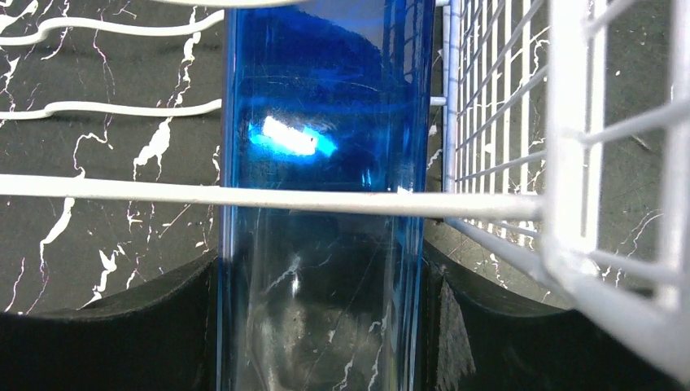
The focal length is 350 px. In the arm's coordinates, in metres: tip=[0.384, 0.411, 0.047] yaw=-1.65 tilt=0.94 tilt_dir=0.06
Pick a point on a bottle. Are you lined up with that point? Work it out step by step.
Bottle: at (325, 163)
Spot straight below the gripper: (327, 241)
Gap right in the image ~ 0.012 m
Gap up in the image ~ 0.025 m
Image right, in the arm's axes = (cos(yaw), sin(yaw)) = (cos(-1.65), sin(-1.65)) = (-0.079, -0.997)
Image up, in the arm's axes = (-sin(yaw), cos(yaw)) = (0.997, -0.079)
Move = gap right * image right + gap up * image up = 0.012 * (-0.079, -0.997) + 0.025 * (0.997, -0.079) = (0.024, -0.014) m
Target = tip + move = (0.384, 0.411) + (0.024, -0.014) = (0.408, 0.397) m
Length of the move = sqrt(0.024**2 + (-0.014)**2) = 0.028 m
Lined up (within 0.02 m)? 0.028 >= 0.02, so no
